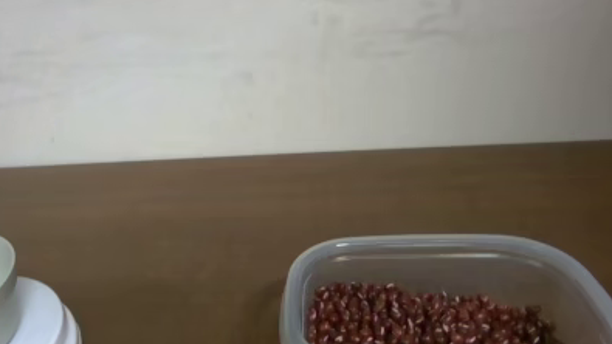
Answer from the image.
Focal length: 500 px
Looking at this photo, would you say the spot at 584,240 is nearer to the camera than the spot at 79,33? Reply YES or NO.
YES
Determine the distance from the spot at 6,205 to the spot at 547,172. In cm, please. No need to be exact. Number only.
60
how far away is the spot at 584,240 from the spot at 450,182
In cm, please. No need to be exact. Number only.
14
